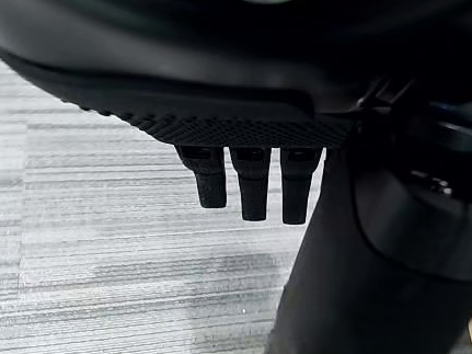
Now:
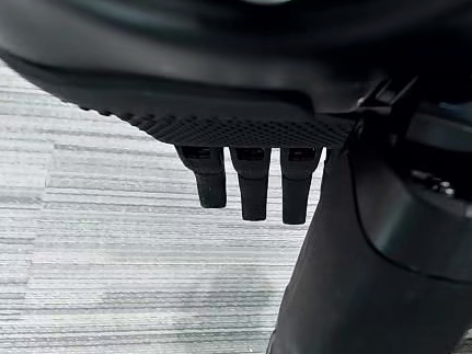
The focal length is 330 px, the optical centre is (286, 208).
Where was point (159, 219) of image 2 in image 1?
[142, 192]
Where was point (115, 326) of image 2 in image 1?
[111, 298]
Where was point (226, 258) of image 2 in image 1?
[212, 225]
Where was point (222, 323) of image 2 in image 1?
[214, 288]
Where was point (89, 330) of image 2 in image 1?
[86, 303]
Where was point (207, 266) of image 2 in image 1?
[194, 235]
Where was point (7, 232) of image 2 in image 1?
out of view
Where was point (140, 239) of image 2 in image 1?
[126, 213]
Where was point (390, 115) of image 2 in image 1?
on the gripper
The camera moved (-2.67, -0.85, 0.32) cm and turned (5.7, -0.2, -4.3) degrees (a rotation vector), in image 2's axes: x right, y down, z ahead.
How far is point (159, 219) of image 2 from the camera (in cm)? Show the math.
Match in image 1: (142, 192)
Lens distortion: small
Corrected for the turn = (142, 192) rotated by (-5.7, 0.2, 4.3) degrees = (144, 214)
Parallax in x = 144 - 159 = -15 px
Pixels from centre = 144 - 286 = -142 px
Depth = (focal length * move right - pixels from centre * move ahead) / parallax = (330 * (-2.67) - (-142) * 0.32) / (-15) = (-881.1 - (-45.44)) / (-15) = -835.66 / (-15) = 55.7 cm
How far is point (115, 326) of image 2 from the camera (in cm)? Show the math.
Match in image 1: (111, 298)
Lens distortion: small
Corrected for the turn = (111, 298) rotated by (-5.7, 0.2, 4.3) degrees = (99, 320)
Parallax in x = 99 - 115 = -16 px
Pixels from centre = 99 - 286 = -187 px
Depth = (focal length * move right - pixels from centre * move ahead) / parallax = (330 * (-2.67) - (-187) * 0.32) / (-16) = (-881.1 - (-59.84)) / (-16) = -821.26 / (-16) = 51.3 cm
